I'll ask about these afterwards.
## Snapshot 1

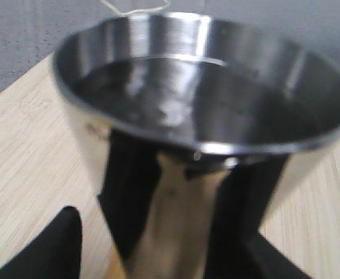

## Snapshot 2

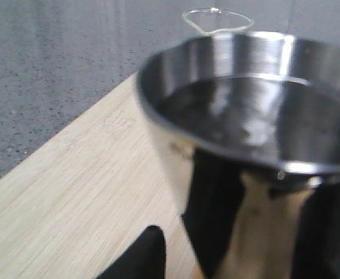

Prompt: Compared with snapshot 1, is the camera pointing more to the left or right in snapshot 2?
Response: Left

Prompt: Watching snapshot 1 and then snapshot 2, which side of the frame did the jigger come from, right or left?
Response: Left

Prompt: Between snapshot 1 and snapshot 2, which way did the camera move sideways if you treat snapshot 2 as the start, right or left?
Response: Right

